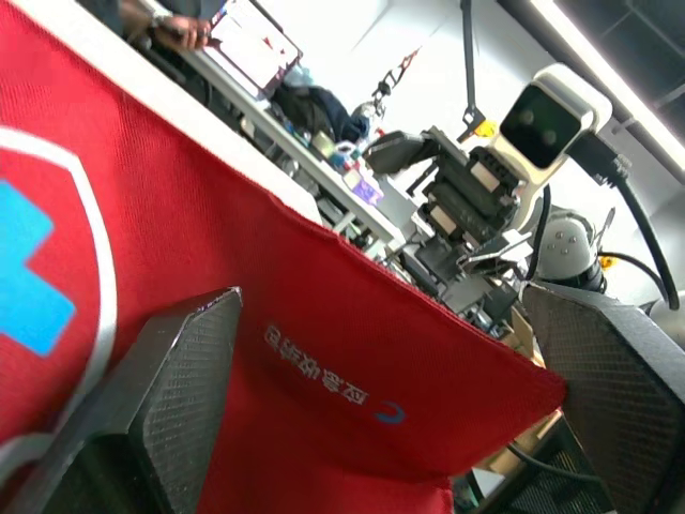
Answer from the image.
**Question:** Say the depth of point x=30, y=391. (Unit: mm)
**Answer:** About 67 millimeters

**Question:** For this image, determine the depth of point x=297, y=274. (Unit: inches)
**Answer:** About 3.9 inches

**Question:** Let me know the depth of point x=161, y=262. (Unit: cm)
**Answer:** About 9.3 centimeters

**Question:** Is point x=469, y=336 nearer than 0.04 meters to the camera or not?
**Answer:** No

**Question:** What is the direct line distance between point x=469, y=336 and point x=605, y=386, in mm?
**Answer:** About 27 millimeters

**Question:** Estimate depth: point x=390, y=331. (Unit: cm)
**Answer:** About 9.4 centimeters

